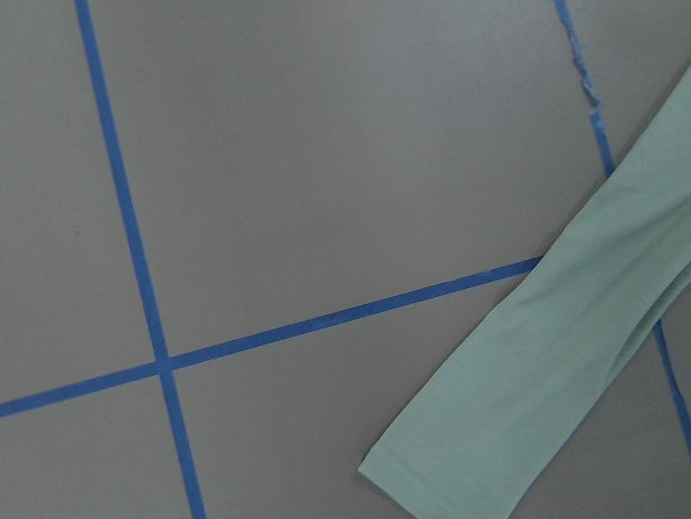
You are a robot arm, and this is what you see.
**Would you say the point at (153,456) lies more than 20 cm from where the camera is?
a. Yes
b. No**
a.

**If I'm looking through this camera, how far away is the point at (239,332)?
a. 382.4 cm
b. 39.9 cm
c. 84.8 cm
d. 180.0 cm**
b.

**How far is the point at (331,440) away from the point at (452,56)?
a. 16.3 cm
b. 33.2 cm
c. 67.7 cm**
b.

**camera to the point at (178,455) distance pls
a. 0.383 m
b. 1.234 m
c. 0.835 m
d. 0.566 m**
a.

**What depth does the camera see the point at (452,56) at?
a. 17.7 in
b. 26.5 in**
a.

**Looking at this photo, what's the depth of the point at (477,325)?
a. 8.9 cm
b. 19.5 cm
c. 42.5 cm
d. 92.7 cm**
c.

